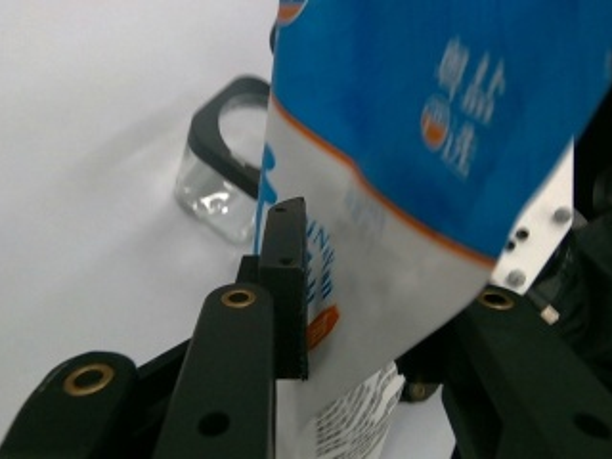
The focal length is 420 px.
The surface at (188, 67) or the surface at (104, 186): which one is farther away from the camera? Return JSON.
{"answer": "surface at (188, 67)"}
How far would I have to move to get from the surface at (65, 245) to the surface at (236, 257) in a straight line in centimetres? No need to be exact. Return JSON.
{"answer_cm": 11}
please estimate depth for the surface at (236, 257)
Give it in centimetres. No need to be exact. Return JSON.
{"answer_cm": 30}
please estimate depth for the surface at (230, 41)
Give it in centimetres. No need to be exact. Return JSON.
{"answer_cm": 40}
Roughly how far is the surface at (104, 186) from the surface at (230, 41) in the actual scene in centimetres? No need to be exact. Return JSON.
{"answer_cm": 20}
Can you tell how far the surface at (65, 245) is from the camera in centimetres? No need to be exact. Return JSON.
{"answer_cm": 26}
What is the distance between the camera and the surface at (595, 322) in centimetres? No need to be exact. Return JSON.
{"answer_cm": 26}
